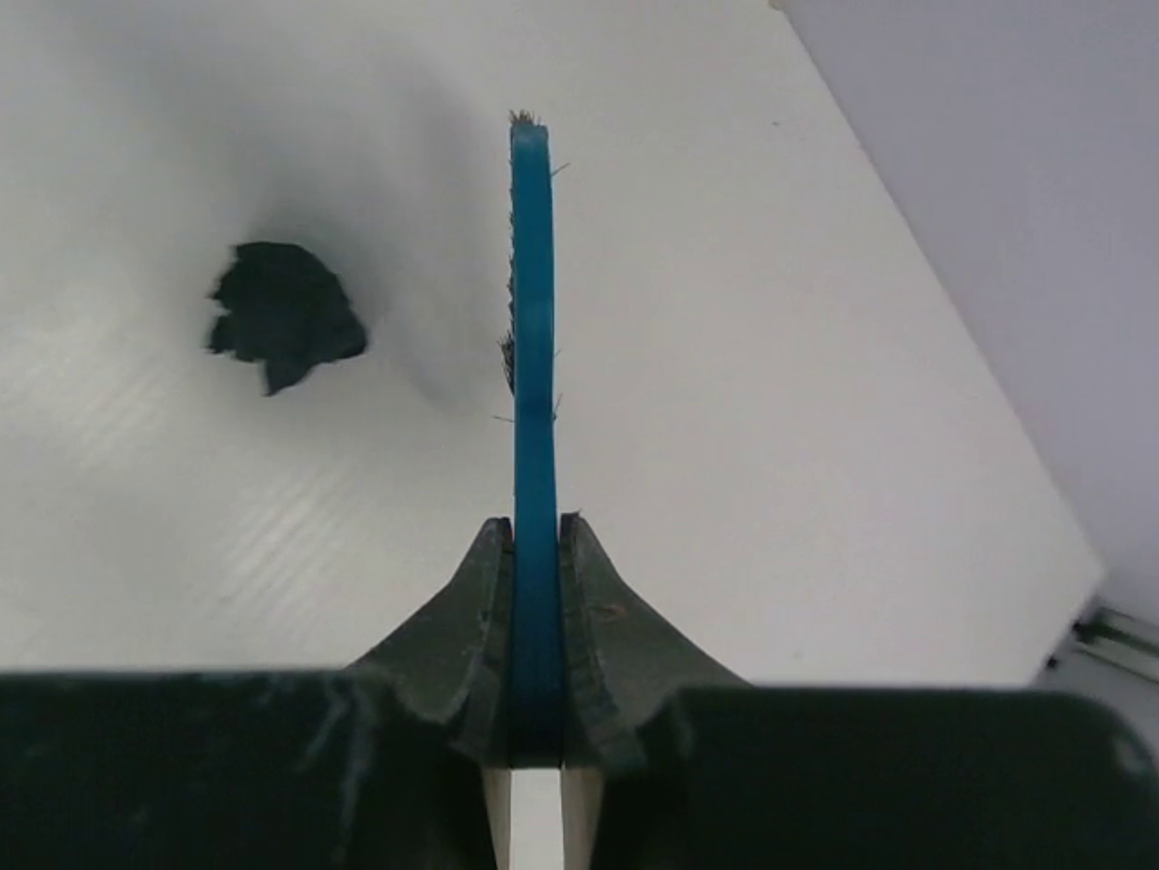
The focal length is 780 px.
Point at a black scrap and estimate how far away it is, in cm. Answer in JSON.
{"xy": [290, 327], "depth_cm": 23.3}
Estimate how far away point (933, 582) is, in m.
0.41
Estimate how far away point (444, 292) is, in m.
0.27
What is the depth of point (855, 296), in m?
0.35
